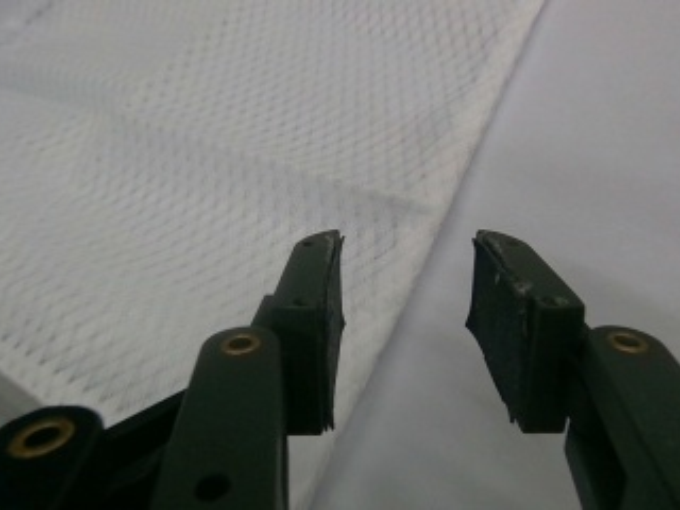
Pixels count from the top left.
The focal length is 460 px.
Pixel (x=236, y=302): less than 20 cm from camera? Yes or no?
Yes
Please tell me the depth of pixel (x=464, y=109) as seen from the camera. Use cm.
18.2
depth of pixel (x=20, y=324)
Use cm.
18.6
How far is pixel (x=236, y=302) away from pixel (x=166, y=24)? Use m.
0.200
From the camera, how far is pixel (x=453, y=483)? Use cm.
11.6
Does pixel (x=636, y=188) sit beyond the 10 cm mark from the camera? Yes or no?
Yes
